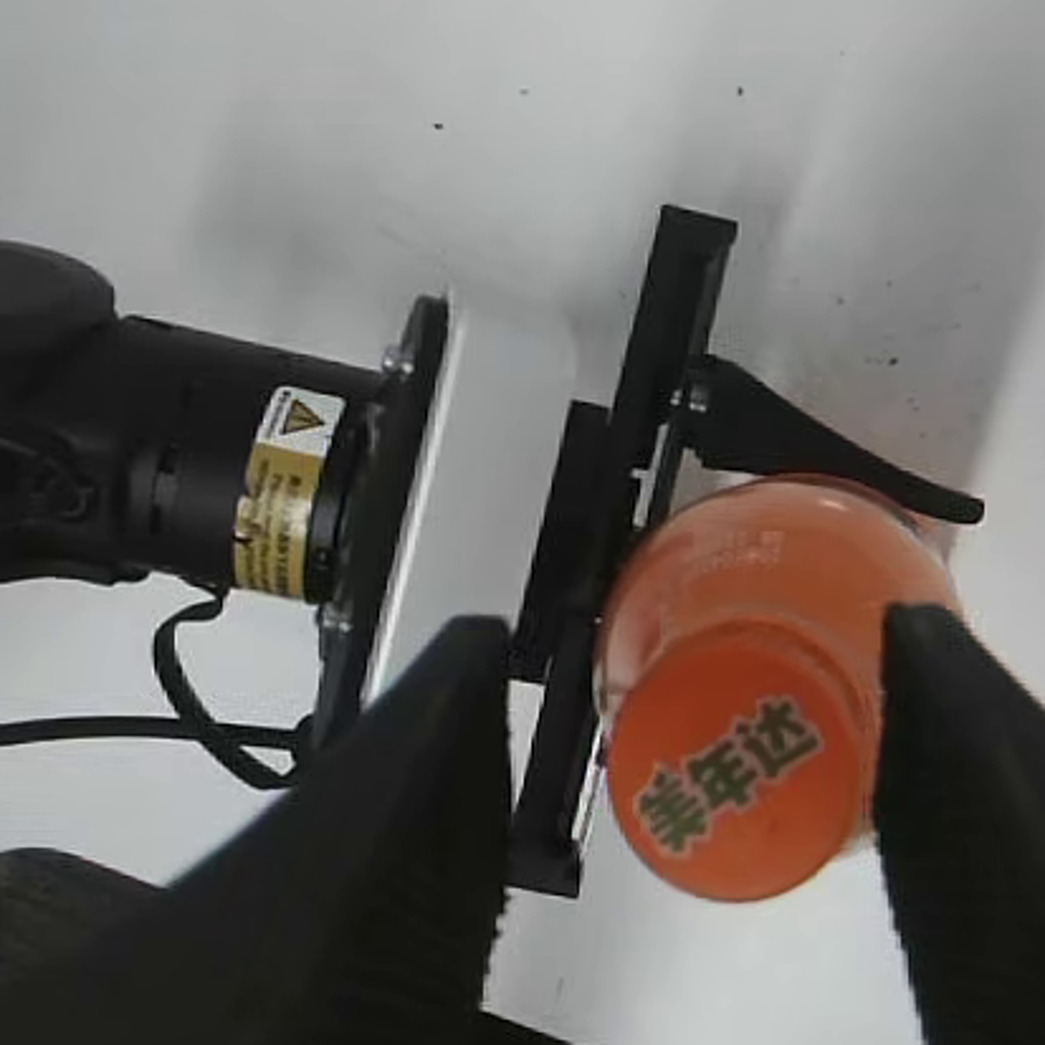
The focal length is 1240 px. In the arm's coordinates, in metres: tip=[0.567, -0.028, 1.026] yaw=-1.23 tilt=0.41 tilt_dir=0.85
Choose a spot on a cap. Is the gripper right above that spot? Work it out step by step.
Cap: pixel (735, 788)
Where the gripper would land: (722, 667)
Offset right in the picture ≈ 0.001 m
Offset up in the picture ≈ -0.012 m
Picture right, in the arm's axes = (cos(yaw), sin(yaw)) = (cos(-1.23), sin(-1.23)) = (0.334, -0.942)
Picture up, in the arm's axes = (-sin(yaw), cos(yaw)) = (0.942, 0.334)
Move = offset right * picture right + offset up * picture up = 0.001 * (0.334, -0.942) + (-0.012) * (0.942, 0.334) = (-0.011, -0.005) m
New position = tip + move = (0.567, -0.028) + (-0.011, -0.005) = (0.556, -0.033) m
Length of the move = sqrt((-0.011)^2 + (-0.005)^2) = 0.012 m
Lined up (within 0.02 m)? 0.012 < 0.02, so yes
